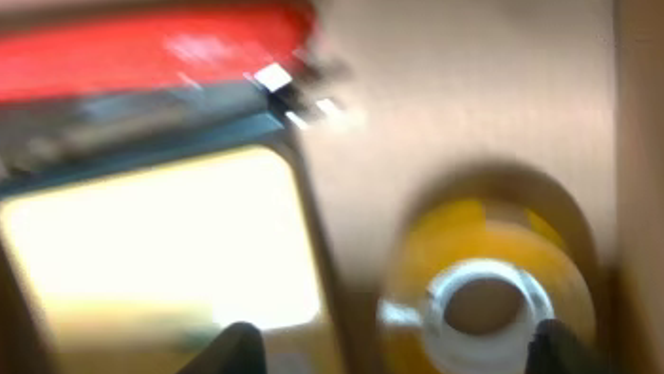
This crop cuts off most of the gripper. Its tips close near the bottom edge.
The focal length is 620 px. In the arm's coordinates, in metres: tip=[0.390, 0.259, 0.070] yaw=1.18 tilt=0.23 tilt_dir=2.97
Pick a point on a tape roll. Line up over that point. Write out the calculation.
Tape roll: at (477, 242)
Going straight down, the gripper lands at: (403, 215)
Error right in the image ≈ 0.019 m
Error up in the image ≈ -0.003 m
Image right, in the arm's axes = (cos(yaw), sin(yaw)) = (cos(1.18), sin(1.18)) = (0.381, 0.925)
Image up, in the arm's axes = (-sin(yaw), cos(yaw)) = (-0.925, 0.381)
Move = error right · image right + error up · image up = 0.019 · (0.381, 0.925) + (-0.003) · (-0.925, 0.381) = (0.010, 0.016) m
New position = tip + move = (0.390, 0.259) + (0.010, 0.016) = (0.400, 0.275) m
Distance to move = √(0.010² + 0.016²) = 0.019 m
Lined up already (within 0.02 m)? 0.019 < 0.02, so yes
